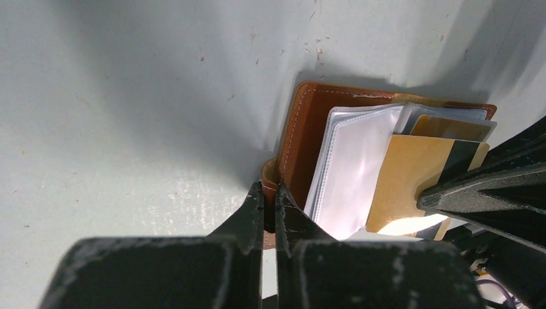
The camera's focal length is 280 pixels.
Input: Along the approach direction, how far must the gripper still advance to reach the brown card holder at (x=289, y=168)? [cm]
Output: 0.7 cm
